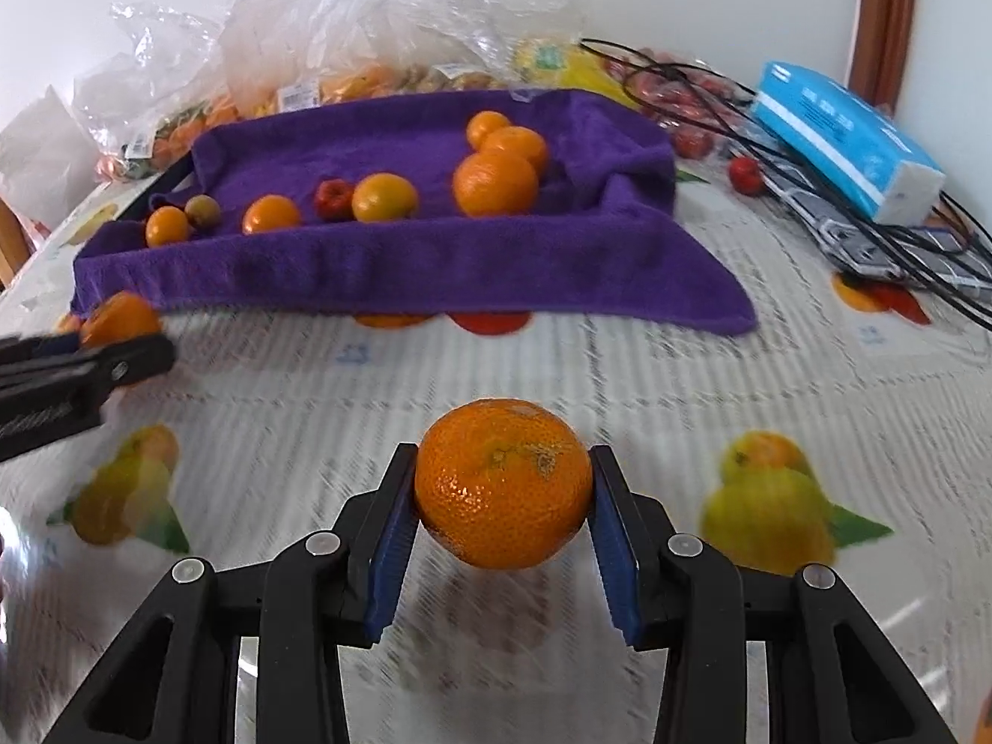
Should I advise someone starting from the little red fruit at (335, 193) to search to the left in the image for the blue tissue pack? no
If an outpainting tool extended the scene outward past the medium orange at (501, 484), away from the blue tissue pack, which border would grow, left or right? left
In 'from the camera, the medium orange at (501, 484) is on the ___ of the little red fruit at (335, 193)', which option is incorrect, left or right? left
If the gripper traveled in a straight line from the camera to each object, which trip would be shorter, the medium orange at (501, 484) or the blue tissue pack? the medium orange
